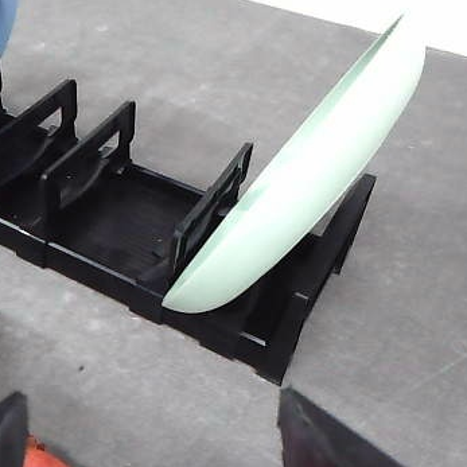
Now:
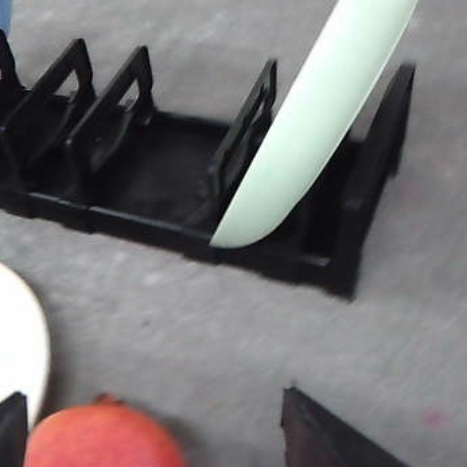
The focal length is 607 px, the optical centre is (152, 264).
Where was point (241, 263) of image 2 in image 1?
[183, 327]
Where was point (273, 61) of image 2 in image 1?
[249, 145]
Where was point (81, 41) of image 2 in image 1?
[73, 82]
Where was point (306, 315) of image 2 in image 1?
[235, 390]
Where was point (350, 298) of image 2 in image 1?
[279, 382]
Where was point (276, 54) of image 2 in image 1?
[252, 138]
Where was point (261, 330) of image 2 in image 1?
[191, 396]
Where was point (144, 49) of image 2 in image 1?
[133, 104]
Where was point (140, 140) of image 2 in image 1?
[108, 187]
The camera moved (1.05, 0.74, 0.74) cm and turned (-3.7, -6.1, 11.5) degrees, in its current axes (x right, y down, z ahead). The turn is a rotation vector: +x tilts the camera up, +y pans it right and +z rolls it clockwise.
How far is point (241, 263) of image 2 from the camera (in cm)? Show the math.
In image 1: (183, 327)
Lens distortion: small
With the camera's turn undone = (183, 327) rotated by (3.7, 6.1, -11.5) degrees = (256, 274)
Disparity in x = 256 - 241 = 15 px
Pixels from centre = 256 - 152 = 104 px
Depth = (focal length * move right - pixels from centre * move ahead) / disparity = (607 * 1.05 - 104 * 0.74) / 15 = (637.35 - 76.96) / 15 = 560.39 / 15 = 37.4 cm
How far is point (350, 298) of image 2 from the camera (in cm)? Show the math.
In image 1: (279, 382)
Lens distortion: small
With the camera's turn undone = (279, 382) rotated by (3.7, 6.1, -11.5) degrees = (364, 310)
Disparity in x = 364 - 350 = 14 px
Pixels from centre = 364 - 152 = 212 px
Depth = (focal length * move right - pixels from centre * move ahead) / disparity = (607 * 1.05 - 212 * 0.74) / 14 = (637.35 - 156.88) / 14 = 480.47 / 14 = 34.3 cm
